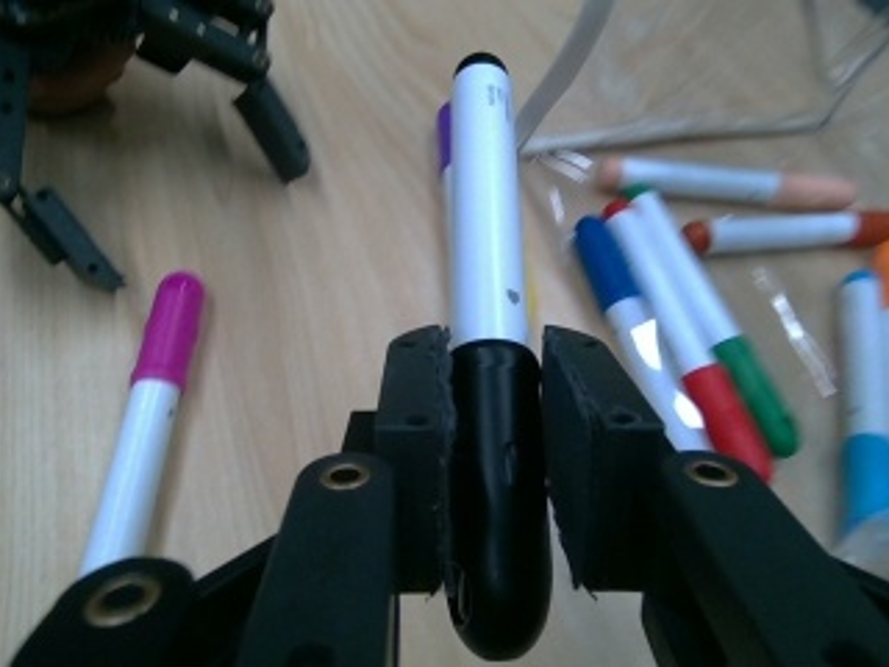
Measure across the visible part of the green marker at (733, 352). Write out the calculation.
Real size ≈ 12.9 cm
Edge pixels: (636, 187), (791, 450)
Size in pixels = √((791 - 636)² + (450 - 187)²) = 305 px
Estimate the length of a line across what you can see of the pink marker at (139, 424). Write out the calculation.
Real size ≈ 1.5 cm
Edge pixels: (123, 420), (171, 433)
Size in pixels = √((171 - 123)² + (433 - 420)²) = 50 px
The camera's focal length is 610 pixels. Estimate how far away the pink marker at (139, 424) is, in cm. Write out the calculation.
Distance = focal length × real size / size in pixels = 610 × 1.5 / 50 = 18.3 cm
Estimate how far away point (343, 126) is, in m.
0.29
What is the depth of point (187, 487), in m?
0.19
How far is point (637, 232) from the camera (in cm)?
25.7
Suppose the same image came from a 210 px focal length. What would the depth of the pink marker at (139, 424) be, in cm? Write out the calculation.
Distance = focal length × real size / size in pixels = 210 × 1.5 / 50 = 6.3 cm
